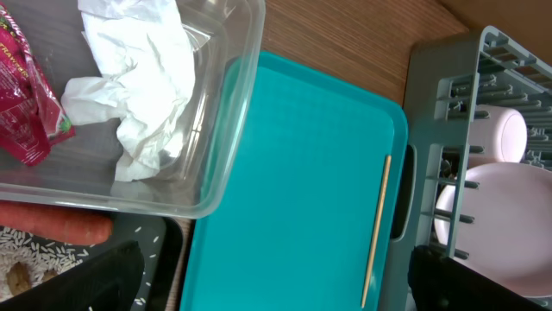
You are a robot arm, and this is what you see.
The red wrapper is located 228mm from the end effector's fingertips.
